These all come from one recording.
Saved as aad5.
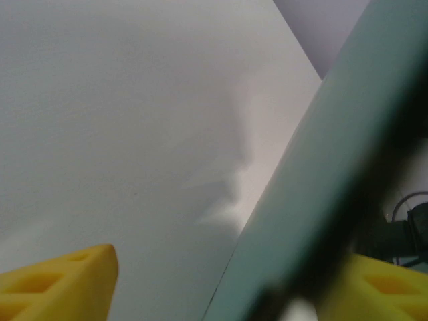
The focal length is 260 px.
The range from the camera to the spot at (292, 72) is 0.579 m.
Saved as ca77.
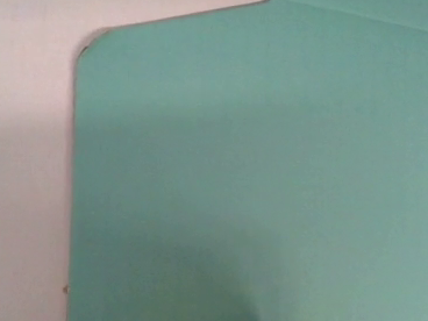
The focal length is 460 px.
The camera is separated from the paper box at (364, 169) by 0.106 m.
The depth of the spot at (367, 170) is 0.106 m.
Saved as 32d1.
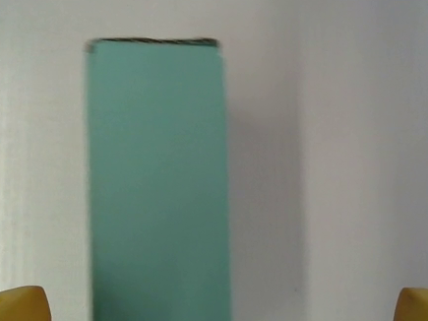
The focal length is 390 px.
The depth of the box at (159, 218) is 0.105 m.
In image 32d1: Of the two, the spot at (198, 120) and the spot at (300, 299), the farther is the spot at (300, 299).
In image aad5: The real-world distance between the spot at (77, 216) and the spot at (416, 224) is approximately 0.484 m.
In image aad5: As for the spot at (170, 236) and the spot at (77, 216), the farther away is the spot at (170, 236).
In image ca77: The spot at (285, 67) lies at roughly 0.101 m from the camera.
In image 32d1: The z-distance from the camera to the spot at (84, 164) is 0.207 m.
